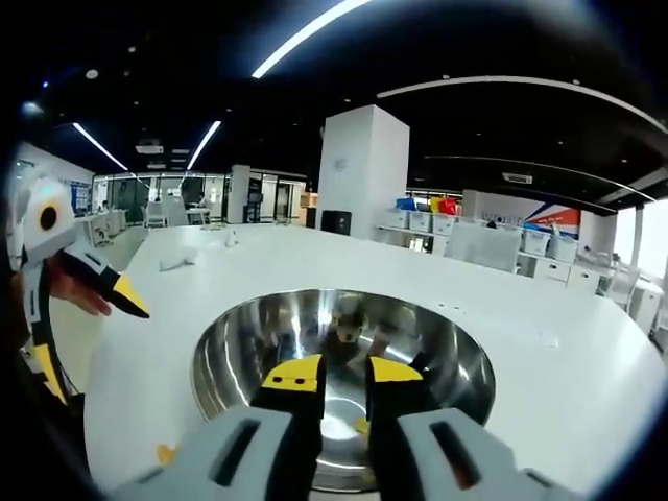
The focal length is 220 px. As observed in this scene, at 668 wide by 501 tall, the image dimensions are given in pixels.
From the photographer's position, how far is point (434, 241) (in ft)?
7.508

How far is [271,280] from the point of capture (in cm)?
50.7

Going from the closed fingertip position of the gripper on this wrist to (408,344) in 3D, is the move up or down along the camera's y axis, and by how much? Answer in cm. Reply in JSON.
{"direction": "down", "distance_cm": 2.1}

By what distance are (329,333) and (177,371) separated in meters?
0.184

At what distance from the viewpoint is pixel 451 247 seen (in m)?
1.271

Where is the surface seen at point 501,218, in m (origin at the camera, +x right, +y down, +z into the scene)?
(5.242, -1.131, 5.905)

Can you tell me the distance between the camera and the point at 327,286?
1.659 ft

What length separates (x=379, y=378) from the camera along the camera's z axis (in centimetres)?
8.2

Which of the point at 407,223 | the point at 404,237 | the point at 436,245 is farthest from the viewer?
the point at 404,237

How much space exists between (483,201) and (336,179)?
5865mm

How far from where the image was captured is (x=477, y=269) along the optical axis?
2.582ft

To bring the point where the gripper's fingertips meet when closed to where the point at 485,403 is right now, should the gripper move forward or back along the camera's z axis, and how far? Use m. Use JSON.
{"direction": "back", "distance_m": 0.045}

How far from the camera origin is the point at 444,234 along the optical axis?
2.203 m

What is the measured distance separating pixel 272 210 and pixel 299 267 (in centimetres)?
548.7

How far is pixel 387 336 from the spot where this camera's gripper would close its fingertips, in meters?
0.059

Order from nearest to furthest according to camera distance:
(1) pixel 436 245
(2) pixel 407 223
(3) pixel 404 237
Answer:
(1) pixel 436 245 → (2) pixel 407 223 → (3) pixel 404 237

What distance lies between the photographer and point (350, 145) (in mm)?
2930

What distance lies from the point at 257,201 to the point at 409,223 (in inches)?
176.93

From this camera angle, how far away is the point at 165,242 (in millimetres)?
781

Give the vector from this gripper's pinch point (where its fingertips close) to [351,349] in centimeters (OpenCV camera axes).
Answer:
(-0.4, 3.2, 5.9)

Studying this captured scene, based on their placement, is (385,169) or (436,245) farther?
(385,169)

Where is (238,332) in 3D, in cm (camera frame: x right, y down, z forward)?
(-8.4, 6.4, 15.4)

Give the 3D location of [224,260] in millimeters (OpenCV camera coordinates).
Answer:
(-373, 24, 622)

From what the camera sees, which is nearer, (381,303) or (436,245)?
(381,303)

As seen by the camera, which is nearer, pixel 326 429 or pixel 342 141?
pixel 326 429

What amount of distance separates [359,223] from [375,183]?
0.592 metres

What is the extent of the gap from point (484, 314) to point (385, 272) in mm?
334
